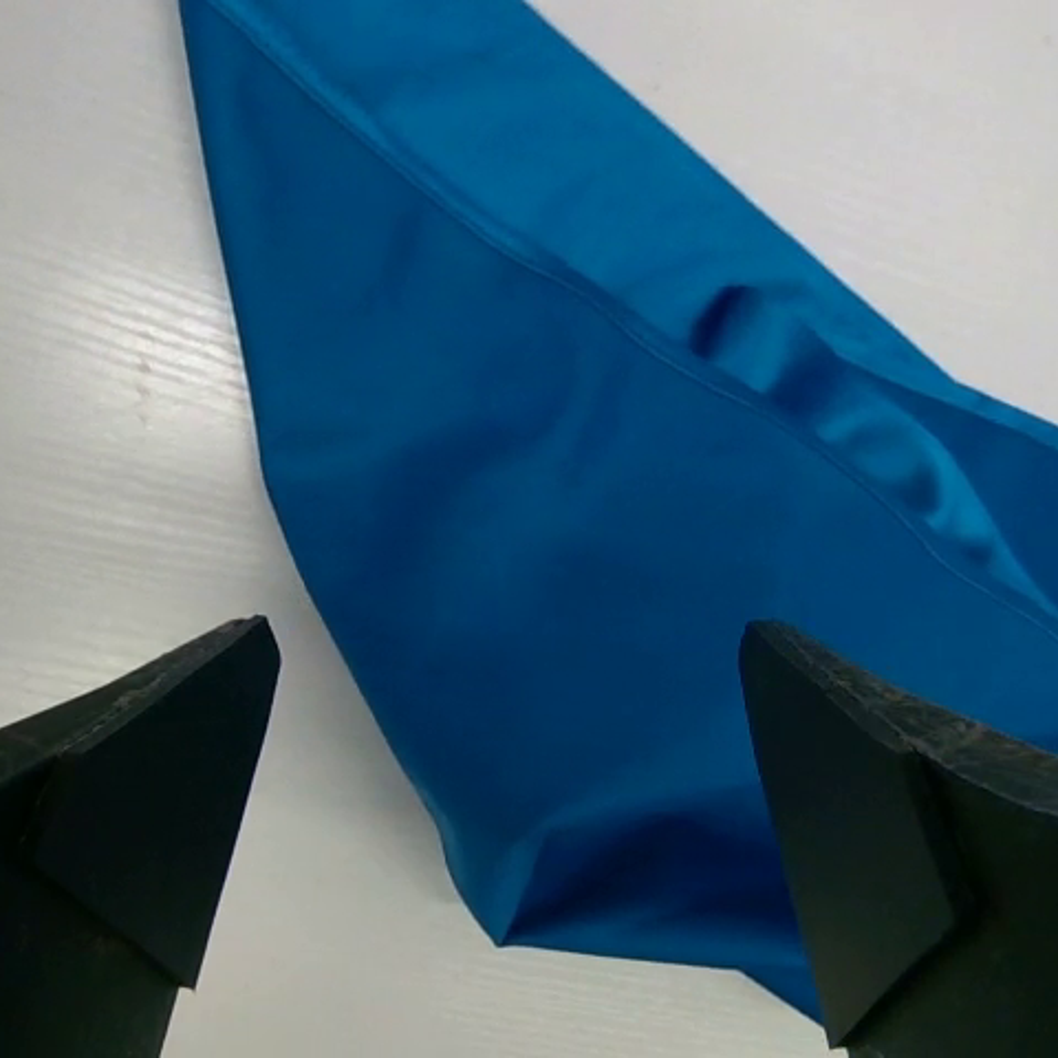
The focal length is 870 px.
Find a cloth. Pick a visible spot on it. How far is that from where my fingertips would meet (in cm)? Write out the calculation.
Where the fingertips would meet: at (505, 635), depth ≈ 14.9 cm
Cloth: at (585, 428), depth ≈ 26.5 cm
Forward = object depth − fingertip depth = 26.5 − 14.9 = 11.6 cm
Right of the fingertips ≈ 2.0 cm
Down from the fingertips ≈ -5.1 cm
Straight-line distance = √(forward² + right² + down²) = √(11.6² + 2.0² + (-5.1)²) = 12.8 cm
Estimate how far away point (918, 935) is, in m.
0.083
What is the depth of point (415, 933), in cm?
28.5
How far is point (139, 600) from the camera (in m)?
0.254
